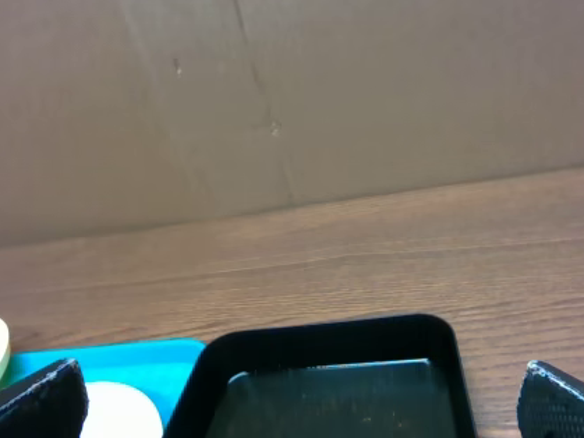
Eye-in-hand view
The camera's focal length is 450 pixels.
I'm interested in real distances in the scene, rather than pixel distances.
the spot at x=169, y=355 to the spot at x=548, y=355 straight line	0.307 meters
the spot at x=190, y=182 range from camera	0.670 meters
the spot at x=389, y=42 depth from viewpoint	0.529 meters
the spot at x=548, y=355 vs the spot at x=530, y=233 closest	The spot at x=548, y=355
